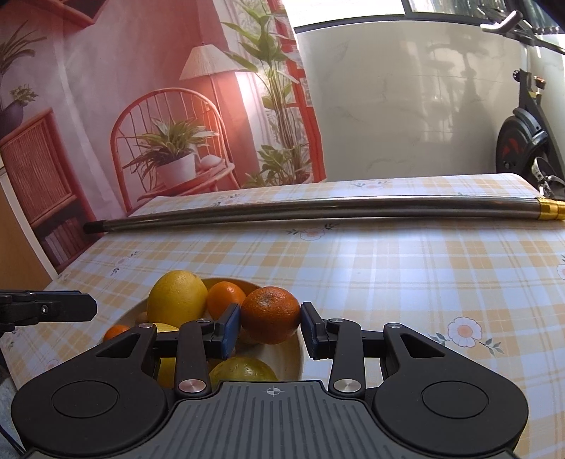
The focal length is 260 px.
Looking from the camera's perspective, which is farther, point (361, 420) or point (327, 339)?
point (327, 339)

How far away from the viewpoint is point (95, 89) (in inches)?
21.74

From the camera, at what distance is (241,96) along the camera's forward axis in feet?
2.874

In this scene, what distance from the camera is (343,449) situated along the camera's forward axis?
1.48 inches

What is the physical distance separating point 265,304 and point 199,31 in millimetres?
994

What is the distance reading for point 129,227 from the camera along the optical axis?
518 millimetres

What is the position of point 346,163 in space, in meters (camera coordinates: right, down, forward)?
(0.407, -0.452, 1.324)

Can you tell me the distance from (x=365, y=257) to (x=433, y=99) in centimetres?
125.7

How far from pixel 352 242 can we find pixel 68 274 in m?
0.534

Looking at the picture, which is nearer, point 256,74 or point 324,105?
point 256,74

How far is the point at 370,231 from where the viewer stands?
30.6cm

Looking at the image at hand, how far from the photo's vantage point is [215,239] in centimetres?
38.6

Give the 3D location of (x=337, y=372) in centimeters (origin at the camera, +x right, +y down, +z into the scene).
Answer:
(1.8, 3.4, 6.5)

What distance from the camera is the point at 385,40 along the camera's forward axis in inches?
35.33

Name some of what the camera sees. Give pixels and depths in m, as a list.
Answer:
- mandarin [271,315]: 0.129 m

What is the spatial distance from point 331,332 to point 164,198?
691 millimetres

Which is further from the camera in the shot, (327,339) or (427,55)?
(427,55)

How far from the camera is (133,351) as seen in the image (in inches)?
2.76
